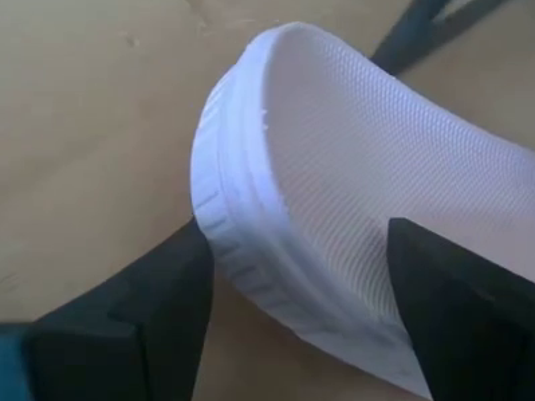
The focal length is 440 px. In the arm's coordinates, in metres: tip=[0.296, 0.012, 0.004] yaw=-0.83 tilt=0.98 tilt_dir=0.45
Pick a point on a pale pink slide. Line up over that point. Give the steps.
Pale pink slide: at (330, 154)
Going straight down, the gripper lands at: (299, 248)
Offset right in the picture ≈ 0.007 m
Offset up in the picture ≈ 0.026 m
Picture right, in the arm's axes = (cos(yaw), sin(yaw)) = (cos(-0.83), sin(-0.83)) = (0.675, -0.738)
Picture up, in the arm's axes = (-sin(yaw), cos(yaw)) = (0.738, 0.675)
Move = offset right · picture right + offset up · picture up = 0.007 · (0.675, -0.738) + 0.026 · (0.738, 0.675) = (0.024, 0.012) m
Goal = tip + move = (0.296, 0.012) + (0.024, 0.012) = (0.320, 0.024) m
Length of the move = √(0.024² + 0.012²) = 0.027 m
Lined up already (within 0.02 m)? 0.027 ≥ 0.02, so no
